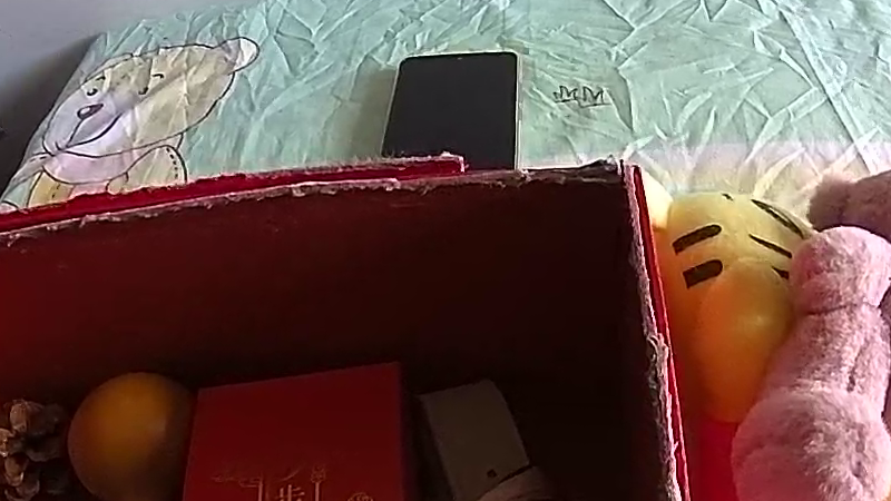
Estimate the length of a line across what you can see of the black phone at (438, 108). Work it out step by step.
Real size ≈ 7.3 cm
Edge pixels: (389, 108), (515, 110)
Apparent size = √((515 - 389)² + (110 - 108)²) = 126 px
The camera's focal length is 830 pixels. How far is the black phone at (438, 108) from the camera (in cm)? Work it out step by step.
Depth = focal length × real size / apparent size = 830 × 7.3 / 126 = 48.1 cm
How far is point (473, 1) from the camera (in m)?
0.55
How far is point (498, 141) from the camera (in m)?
0.44
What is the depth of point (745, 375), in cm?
22.6
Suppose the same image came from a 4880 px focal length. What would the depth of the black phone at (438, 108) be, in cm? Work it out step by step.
Depth = focal length × real size / apparent size = 4880 × 7.3 / 126 = 282.7 cm
